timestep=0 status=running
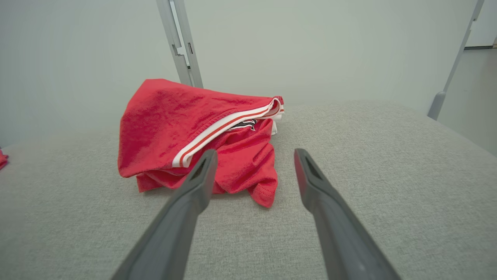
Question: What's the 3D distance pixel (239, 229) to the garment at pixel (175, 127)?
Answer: About 13.5 cm

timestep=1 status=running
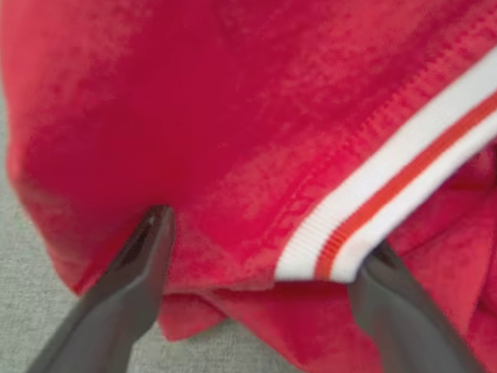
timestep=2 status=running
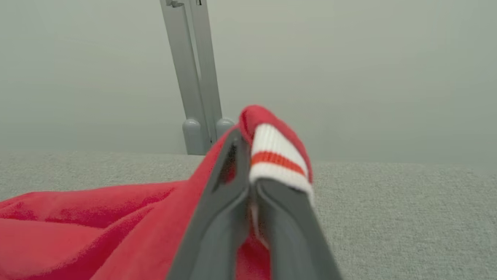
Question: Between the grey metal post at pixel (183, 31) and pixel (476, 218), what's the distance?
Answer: About 50.3 cm

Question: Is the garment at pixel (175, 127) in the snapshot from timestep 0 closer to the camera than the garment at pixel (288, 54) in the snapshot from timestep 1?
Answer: No

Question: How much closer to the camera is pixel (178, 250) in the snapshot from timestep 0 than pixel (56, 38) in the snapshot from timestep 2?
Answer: 60.0 cm

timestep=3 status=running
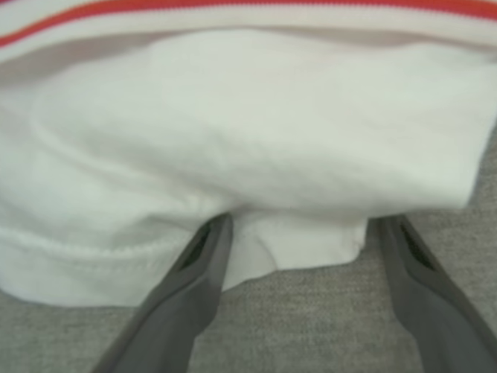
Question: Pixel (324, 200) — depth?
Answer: About 7.9 cm

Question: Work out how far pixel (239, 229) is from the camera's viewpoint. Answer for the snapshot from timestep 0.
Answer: About 19.7 cm

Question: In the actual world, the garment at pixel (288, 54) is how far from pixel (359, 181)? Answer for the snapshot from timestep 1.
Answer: About 3.3 cm

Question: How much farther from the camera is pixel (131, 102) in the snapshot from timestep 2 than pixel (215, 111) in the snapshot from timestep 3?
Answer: 64.5 cm

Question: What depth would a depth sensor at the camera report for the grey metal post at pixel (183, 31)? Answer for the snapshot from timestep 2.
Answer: About 61.8 cm

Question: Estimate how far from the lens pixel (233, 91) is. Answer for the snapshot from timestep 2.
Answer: About 67.8 cm

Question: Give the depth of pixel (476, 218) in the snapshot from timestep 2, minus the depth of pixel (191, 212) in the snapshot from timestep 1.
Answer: 21.7 cm

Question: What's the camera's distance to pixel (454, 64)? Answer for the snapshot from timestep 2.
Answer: About 57.6 cm

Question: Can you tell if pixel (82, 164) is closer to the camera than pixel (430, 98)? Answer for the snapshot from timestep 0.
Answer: Yes

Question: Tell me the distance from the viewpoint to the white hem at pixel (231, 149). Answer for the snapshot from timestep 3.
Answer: About 7.8 cm

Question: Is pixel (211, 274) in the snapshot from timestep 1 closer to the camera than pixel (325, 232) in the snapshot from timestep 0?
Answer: No

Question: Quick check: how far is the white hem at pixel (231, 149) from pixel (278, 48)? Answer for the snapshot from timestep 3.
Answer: About 2.6 cm

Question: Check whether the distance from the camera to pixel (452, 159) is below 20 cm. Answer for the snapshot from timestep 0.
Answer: No

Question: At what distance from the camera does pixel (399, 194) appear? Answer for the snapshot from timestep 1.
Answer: About 9.1 cm

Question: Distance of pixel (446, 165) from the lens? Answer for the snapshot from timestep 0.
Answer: About 24.7 cm

